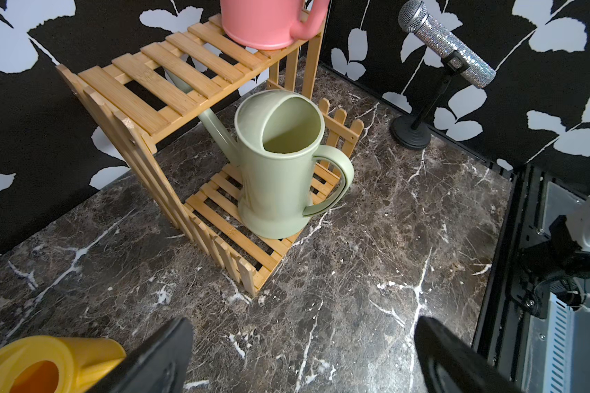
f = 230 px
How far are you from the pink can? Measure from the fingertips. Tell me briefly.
Something like 27.3 centimetres.

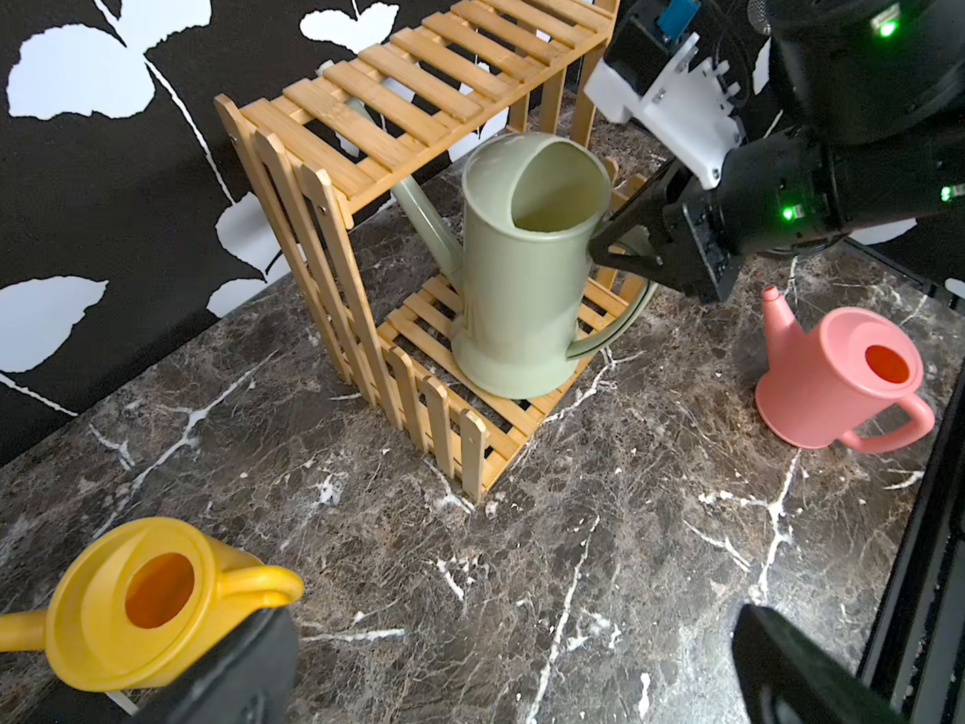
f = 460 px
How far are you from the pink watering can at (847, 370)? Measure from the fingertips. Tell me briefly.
Something like 44.4 centimetres.

